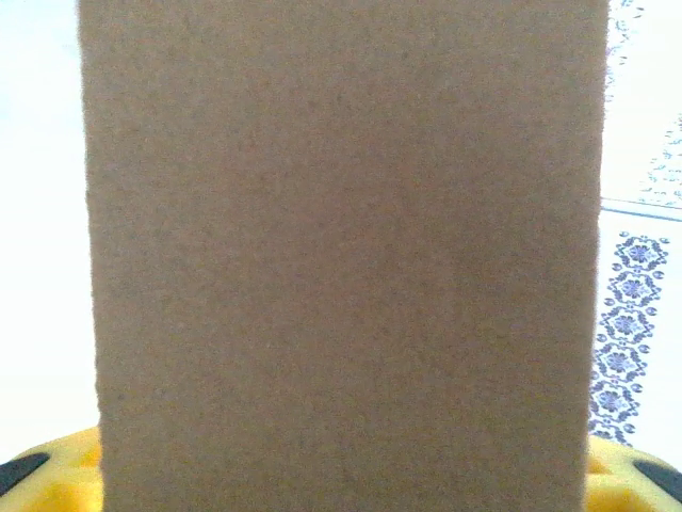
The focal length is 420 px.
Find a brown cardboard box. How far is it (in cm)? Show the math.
Location: (344, 192)
Edge pixels: (93, 256), (595, 256)
Apparent size = 595 - 93 = 502 px
Actual size: about 6.3 cm
Depth = focal length * actual size / apparent size = 420 * 6.3 / 502 = 5.3 cm
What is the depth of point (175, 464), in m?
0.052
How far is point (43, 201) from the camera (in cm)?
18.9
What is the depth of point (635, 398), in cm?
60.3
